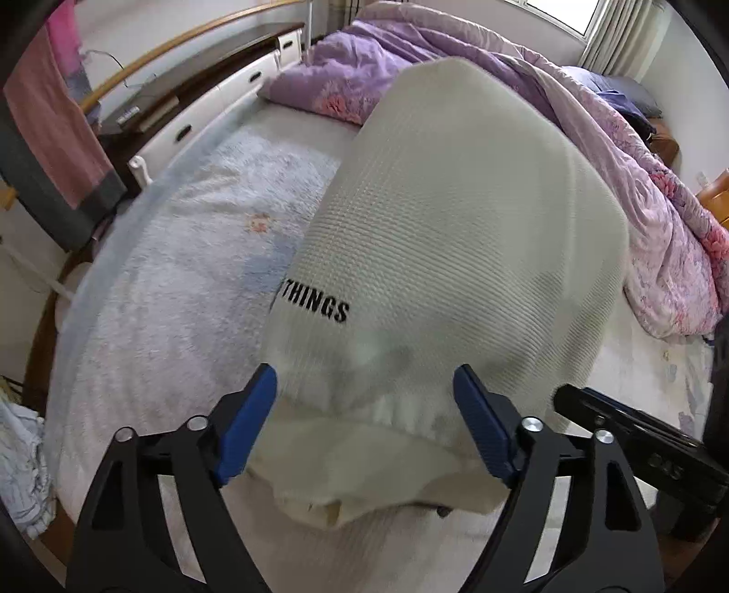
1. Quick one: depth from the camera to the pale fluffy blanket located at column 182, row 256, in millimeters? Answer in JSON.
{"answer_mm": 321}
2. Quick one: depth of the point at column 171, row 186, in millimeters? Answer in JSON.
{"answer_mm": 363}
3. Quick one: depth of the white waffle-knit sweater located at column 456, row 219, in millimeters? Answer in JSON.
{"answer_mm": 130}
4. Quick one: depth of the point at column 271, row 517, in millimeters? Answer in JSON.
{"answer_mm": 218}
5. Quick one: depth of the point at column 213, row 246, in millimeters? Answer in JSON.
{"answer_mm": 332}
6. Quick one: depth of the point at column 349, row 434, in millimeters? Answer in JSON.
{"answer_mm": 141}
